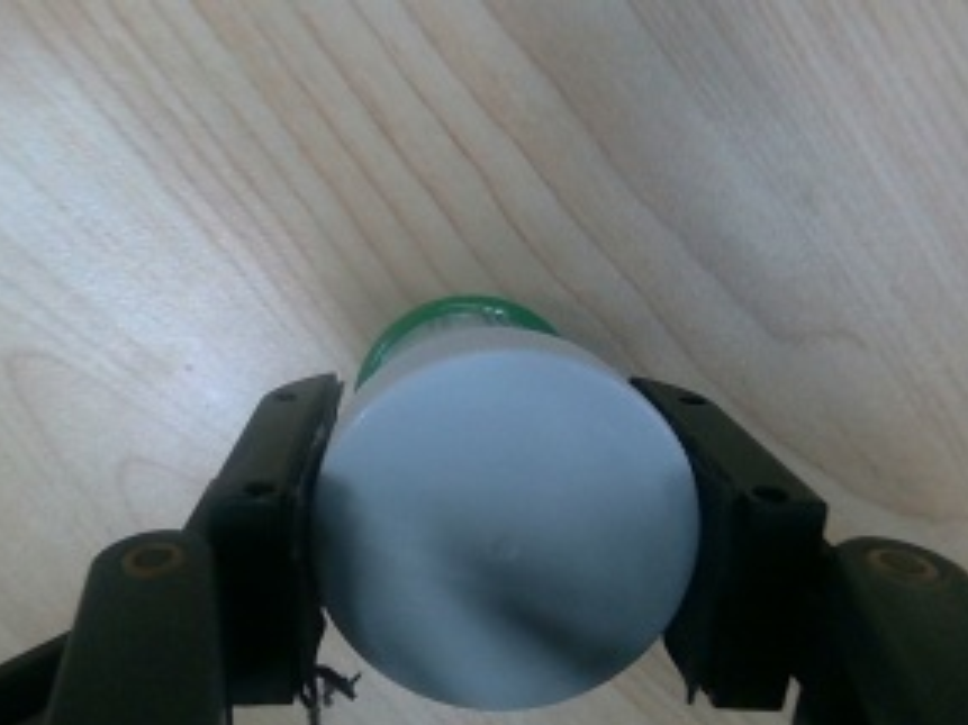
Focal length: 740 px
Query: Tell me how far into the scene the white lid sits, measured from the camera.
A: 4.1 centimetres
B: 7.7 centimetres
C: 14.5 centimetres
Result: B
Query: Jaw opening for the white lid?
A: 4.1 centimetres
B: 2.6 centimetres
Result: A
